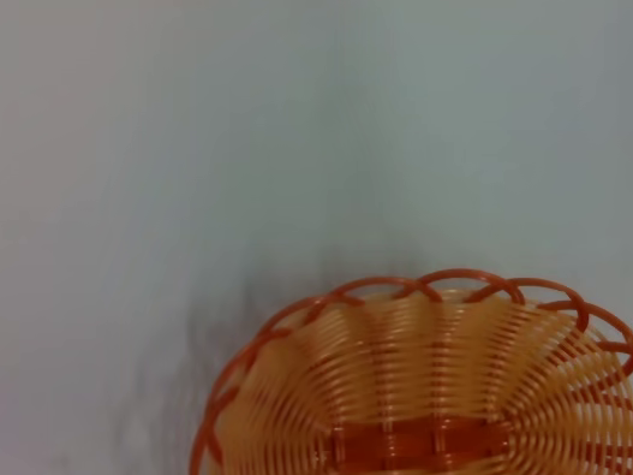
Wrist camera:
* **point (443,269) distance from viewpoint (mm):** 305
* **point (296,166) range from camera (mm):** 304
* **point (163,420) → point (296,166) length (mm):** 113
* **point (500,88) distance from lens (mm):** 322
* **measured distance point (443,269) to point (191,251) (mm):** 103
